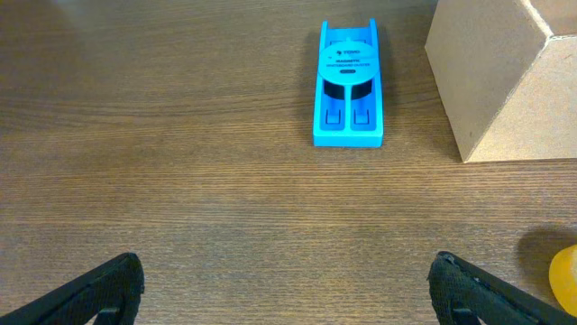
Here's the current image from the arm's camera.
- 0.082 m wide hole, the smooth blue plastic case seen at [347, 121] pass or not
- Yes
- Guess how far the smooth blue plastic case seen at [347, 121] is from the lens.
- 223 mm, roughly.
